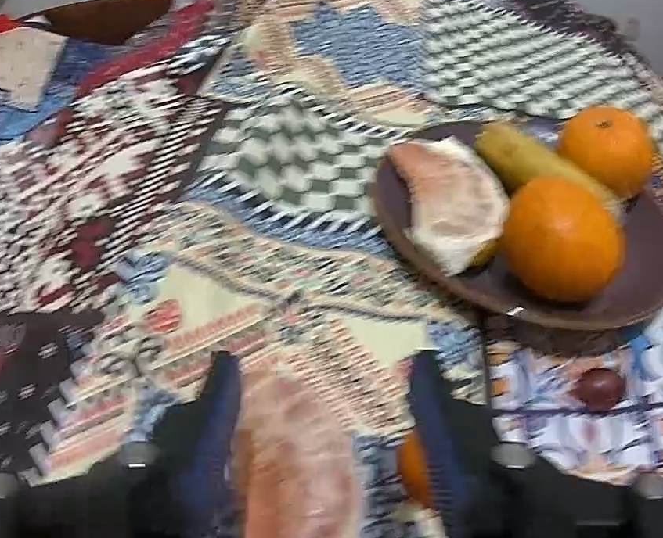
Operator: By how much does the camera's distance to the surface at (166, 171) exceed its distance to the surface at (404, 385)?
Robot: 2.4 in
Operator: By how much does the camera's distance to the surface at (662, 156) exceed its distance to the surface at (131, 252)?
Robot: 5.0 in
Operator: By how much does the camera's distance to the surface at (81, 397) exceed its distance to the surface at (542, 511)?
Robot: 3.8 in
Operator: The surface at (84, 59) — depth?
Robot: 27.6 in
Operator: Please compute the straight-line distance between the surface at (84, 59) and the surface at (166, 171).
Robot: 24.9 in
